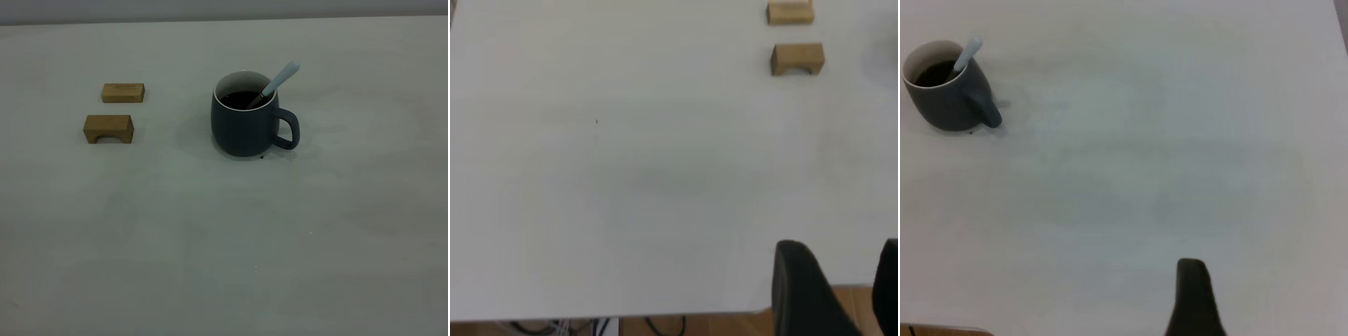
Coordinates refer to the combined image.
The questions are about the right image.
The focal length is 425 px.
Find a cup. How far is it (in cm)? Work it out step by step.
Position in the image: (946, 97)
Edge pixels: (916, 107), (982, 73)
Size in pixels = sqrt((982 - 916)^2 + (107 - 73)^2) = 74 px
Real size ≈ 9.5 cm
Depth = focal length * real size / size in pixels = 425 * 9.5 / 74 = 54.6 cm
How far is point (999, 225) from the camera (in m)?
0.510
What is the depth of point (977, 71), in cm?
54.3
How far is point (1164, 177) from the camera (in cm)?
54.0
